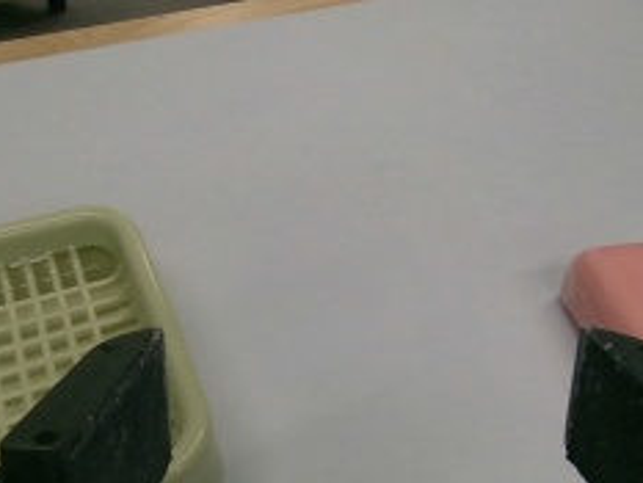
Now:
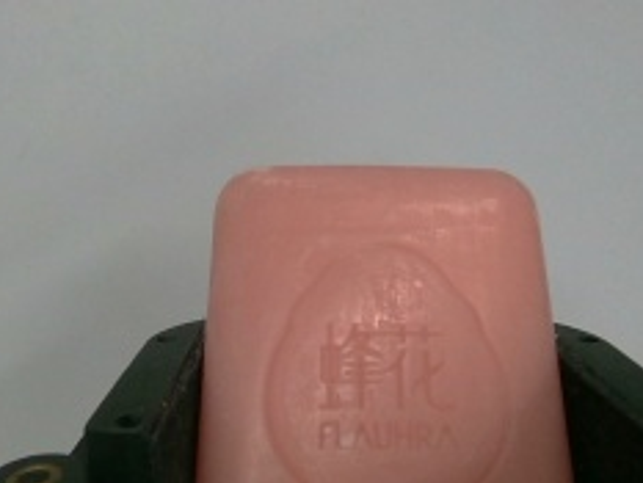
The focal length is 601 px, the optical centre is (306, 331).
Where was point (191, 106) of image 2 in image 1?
[484, 194]
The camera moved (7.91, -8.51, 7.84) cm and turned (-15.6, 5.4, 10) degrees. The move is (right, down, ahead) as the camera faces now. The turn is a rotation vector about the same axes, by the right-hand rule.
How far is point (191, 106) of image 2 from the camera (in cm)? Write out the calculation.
In image 1: (484, 194)
Lens distortion: small
Corrected for the turn = (484, 194) rotated by (15.6, -5.4, -10) degrees = (397, -16)
Shift in x = 397 - 191 = 206 px
Pixels from centre = 397 - 306 = 91 px
Depth = (focal length · move right - pixels from centre · move ahead) / shift = (601 · 7.91 - 91 · 7.84) / 206 = (4753.91 - 713.44) / 206 = 4040.47 / 206 = 19.6 cm
